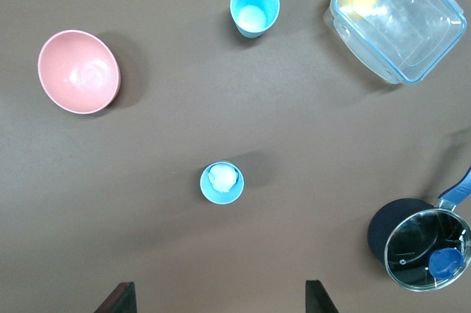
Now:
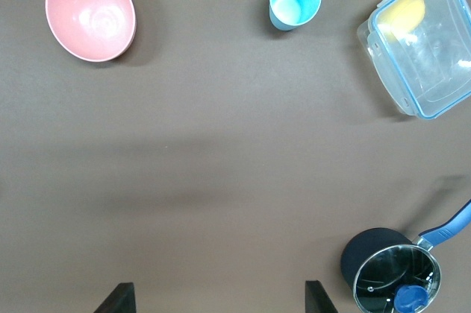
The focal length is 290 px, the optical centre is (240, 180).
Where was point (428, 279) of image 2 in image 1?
[461, 238]
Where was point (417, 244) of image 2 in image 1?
[439, 207]
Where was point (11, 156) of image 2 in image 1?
[40, 215]
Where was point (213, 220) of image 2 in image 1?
[234, 230]
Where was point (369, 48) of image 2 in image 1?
[339, 31]
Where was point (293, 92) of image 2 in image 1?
[278, 92]
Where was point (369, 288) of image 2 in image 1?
[401, 261]
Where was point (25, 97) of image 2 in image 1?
[40, 159]
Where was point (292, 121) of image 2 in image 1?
[285, 118]
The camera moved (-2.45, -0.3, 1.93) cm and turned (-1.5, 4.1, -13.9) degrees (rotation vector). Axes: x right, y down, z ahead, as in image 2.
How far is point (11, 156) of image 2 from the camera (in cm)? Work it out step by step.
In image 1: (40, 215)
Lens distortion: small
With the camera's turn undone = (40, 215) rotated by (1.5, -4.1, 13.9) degrees = (6, 155)
Shift in x = 6 - 11 = -5 px, too small to triangulate
Depth ≈ 54.8 cm
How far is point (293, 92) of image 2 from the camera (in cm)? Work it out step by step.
In image 1: (278, 92)
Lens distortion: small
With the camera's turn undone = (278, 92) rotated by (1.5, -4.1, 13.9) degrees = (278, 94)
Shift in x = 278 - 293 = -15 px
Pixels from centre = 278 - 240 = 38 px
Depth = (focal length × move right - pixels from centre × move ahead) / shift = (290 × (-2.45) - 38 × 1.93) / (-15) = (-710.5 - 73.34) / (-15) = -783.84 / (-15) = 52.3 cm
